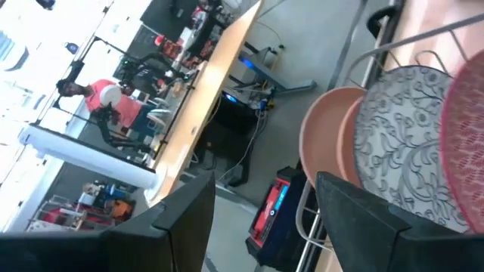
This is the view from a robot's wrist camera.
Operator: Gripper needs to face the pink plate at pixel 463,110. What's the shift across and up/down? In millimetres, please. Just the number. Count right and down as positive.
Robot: 185, -5
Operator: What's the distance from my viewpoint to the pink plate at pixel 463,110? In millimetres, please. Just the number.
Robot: 216
